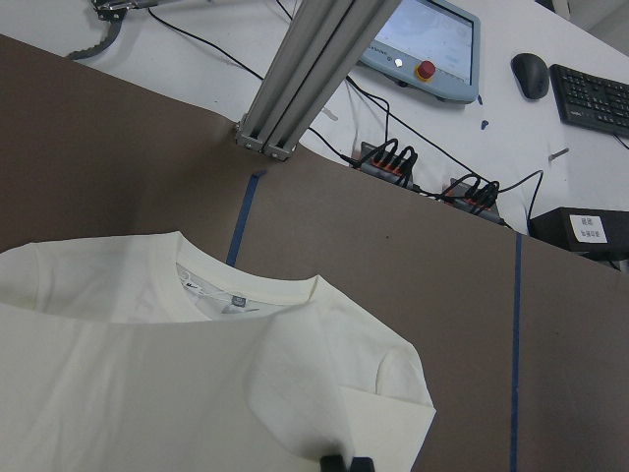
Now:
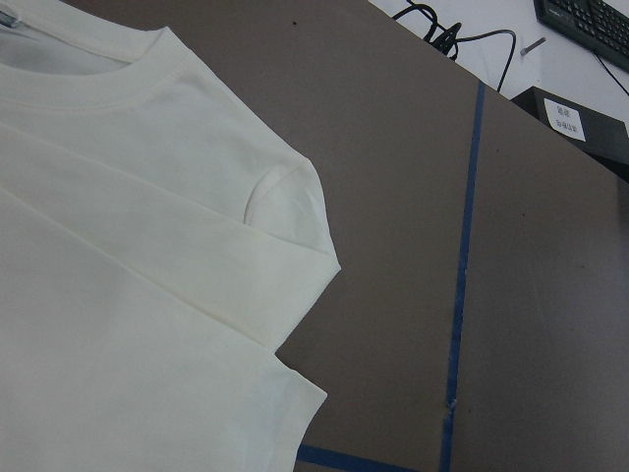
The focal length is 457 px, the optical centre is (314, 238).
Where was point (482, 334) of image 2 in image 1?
[533, 435]
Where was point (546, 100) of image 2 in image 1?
[572, 216]
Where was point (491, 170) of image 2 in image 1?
[531, 306]
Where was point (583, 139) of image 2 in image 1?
[605, 241]
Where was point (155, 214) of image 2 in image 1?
[330, 401]
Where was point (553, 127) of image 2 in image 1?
[579, 239]
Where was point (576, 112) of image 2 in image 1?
[598, 218]
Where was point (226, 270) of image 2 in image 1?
[372, 427]
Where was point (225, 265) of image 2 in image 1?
[371, 424]
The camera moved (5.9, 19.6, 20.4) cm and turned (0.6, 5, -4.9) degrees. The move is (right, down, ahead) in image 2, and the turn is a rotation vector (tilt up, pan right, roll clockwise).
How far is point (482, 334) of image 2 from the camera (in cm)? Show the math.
In image 1: (533, 435)
Lens distortion: small
With the camera's turn undone = (533, 435) rotated by (-0.6, -5, 4.9) degrees = (470, 449)
Parallax in y = 449 − 334 = 115 px
Pixels from centre = 449 − 238 = 211 px
Depth = (focal length × move down − pixels from centre × move ahead) ÷ parallax = (457 × 19.6 − 211 × 20.4) ÷ 115 = (8957.2 − 4304.4) ÷ 115 = 4652.8 ÷ 115 = 40.5 cm
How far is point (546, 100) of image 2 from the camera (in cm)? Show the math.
In image 1: (572, 216)
Lens distortion: small
With the camera's turn undone = (572, 216) rotated by (-0.6, -5, 4.9) degrees = (522, 241)
Parallax in y = 241 − 100 = 141 px
Pixels from centre = 241 − 238 = 3 px
Depth = (focal length × move down − pixels from centre × move ahead) ÷ parallax = (457 × 19.6 − 3 × 20.4) ÷ 141 = (8957.2 − 61.2) ÷ 141 = 8896 ÷ 141 = 63.1 cm
